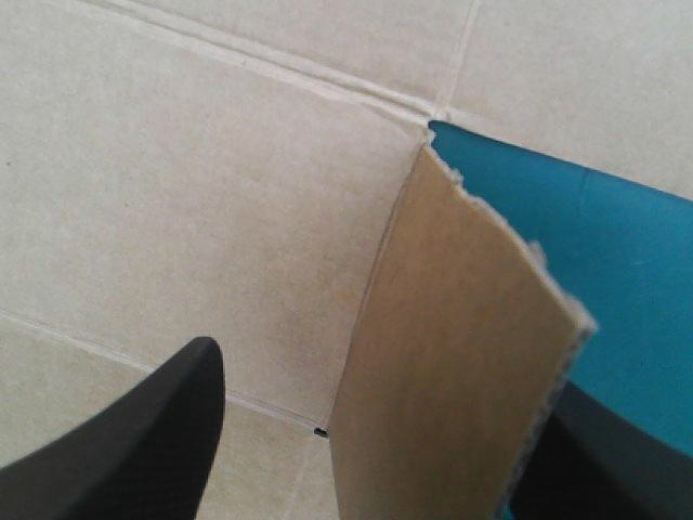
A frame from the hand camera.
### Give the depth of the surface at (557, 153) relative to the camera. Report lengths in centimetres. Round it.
13 cm

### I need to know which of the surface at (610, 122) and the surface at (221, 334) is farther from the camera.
the surface at (221, 334)

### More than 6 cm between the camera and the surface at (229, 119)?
yes

